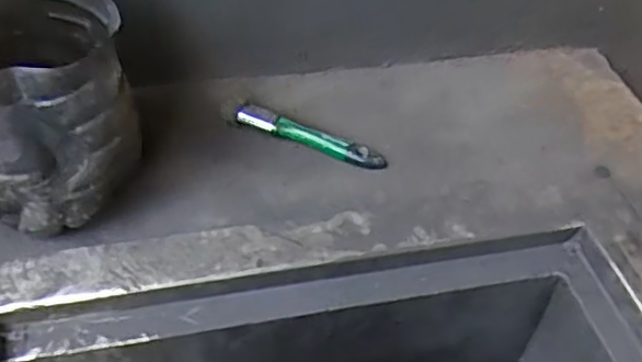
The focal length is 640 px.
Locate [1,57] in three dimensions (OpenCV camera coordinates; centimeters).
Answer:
(-26.9, -10.4, 53.9)

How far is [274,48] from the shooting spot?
0.650 metres

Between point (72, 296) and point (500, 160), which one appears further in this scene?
point (500, 160)

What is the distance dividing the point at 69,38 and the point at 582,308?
0.491 metres

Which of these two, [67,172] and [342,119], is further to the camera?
[342,119]

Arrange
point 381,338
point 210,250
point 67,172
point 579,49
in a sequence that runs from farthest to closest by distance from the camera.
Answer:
1. point 579,49
2. point 381,338
3. point 210,250
4. point 67,172

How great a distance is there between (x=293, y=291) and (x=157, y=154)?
18.4 cm

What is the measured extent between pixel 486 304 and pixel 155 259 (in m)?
0.285

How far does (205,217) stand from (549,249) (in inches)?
12.07

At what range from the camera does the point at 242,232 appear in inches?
20.97

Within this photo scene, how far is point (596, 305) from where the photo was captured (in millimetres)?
533

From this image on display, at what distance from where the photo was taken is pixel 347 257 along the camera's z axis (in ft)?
1.719

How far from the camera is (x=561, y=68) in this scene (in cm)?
70.1

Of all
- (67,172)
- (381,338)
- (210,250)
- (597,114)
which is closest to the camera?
(67,172)

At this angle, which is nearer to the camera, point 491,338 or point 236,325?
point 236,325

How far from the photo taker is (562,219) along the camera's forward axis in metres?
0.564

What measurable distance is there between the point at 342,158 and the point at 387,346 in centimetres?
17.6

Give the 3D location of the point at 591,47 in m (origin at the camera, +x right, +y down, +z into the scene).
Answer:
(0.304, -0.150, 0.722)

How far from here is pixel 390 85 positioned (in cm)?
66.5

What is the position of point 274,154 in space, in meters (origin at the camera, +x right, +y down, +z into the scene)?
(-0.043, -0.025, 0.588)

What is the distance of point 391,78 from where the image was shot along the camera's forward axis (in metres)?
0.671

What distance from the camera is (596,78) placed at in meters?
0.685

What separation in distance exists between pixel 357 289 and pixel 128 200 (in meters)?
0.207
